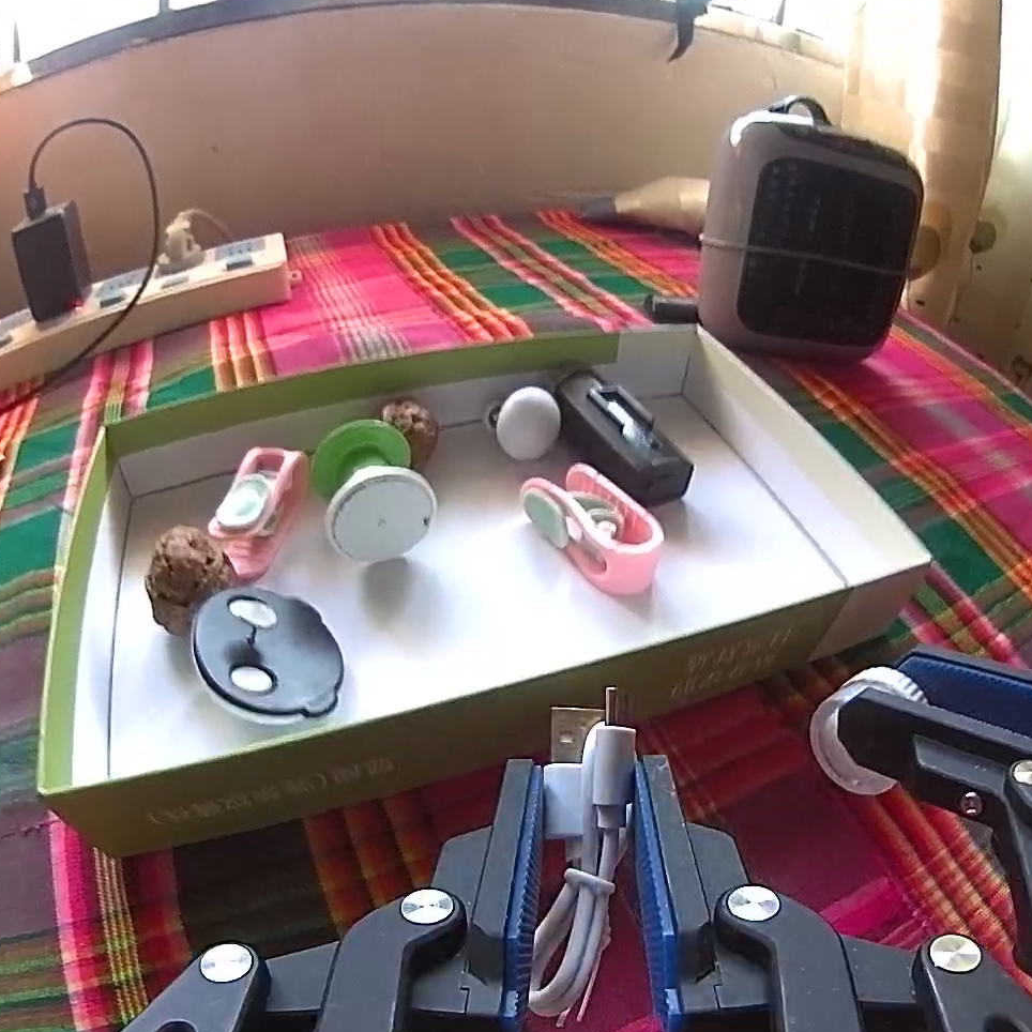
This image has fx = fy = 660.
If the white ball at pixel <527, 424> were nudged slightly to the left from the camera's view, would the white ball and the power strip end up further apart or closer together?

closer together

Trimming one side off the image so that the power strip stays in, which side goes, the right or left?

right

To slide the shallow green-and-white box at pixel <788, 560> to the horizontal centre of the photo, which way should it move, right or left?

left

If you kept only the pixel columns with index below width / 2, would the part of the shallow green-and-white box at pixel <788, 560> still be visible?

no

